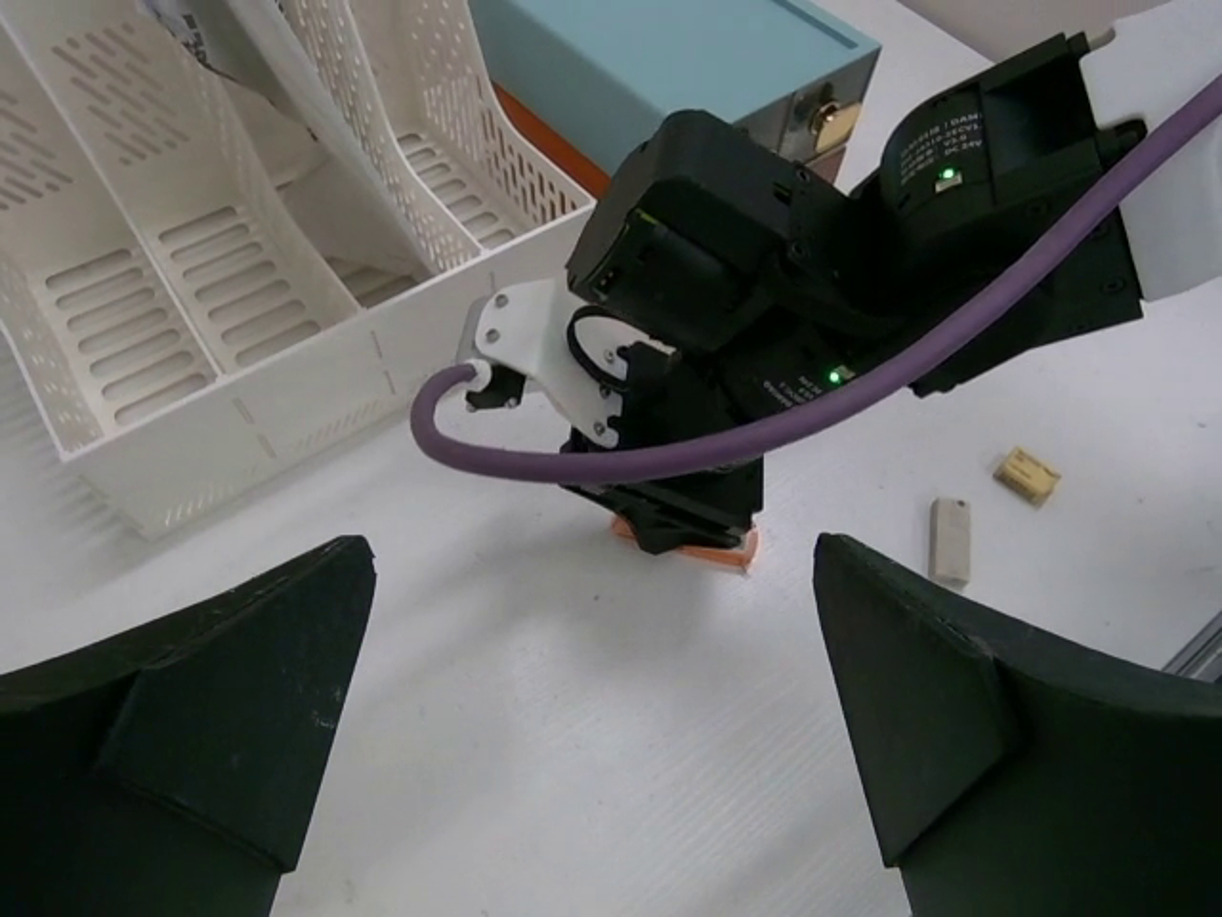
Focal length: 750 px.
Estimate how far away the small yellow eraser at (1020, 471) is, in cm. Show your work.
Real span ≈ 3.3 cm
Edge pixels: (1003, 460), (1050, 492)
Span in the image = √((1050 − 1003)² + (492 − 460)²) = 57 px
Distance from the camera = focal length × real span / span in the image = 750 × 3.3 / 57 = 43.4 cm
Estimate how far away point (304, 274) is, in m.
0.51
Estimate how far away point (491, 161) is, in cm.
54.8
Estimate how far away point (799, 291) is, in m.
0.23
